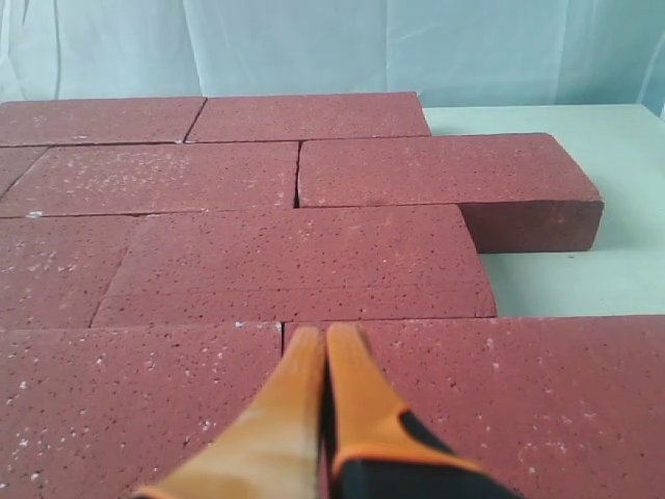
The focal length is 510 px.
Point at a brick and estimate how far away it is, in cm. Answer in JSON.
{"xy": [525, 197], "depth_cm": 39.8}
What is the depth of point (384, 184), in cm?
42.0
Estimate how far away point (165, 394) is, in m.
0.258
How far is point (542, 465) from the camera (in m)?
0.225
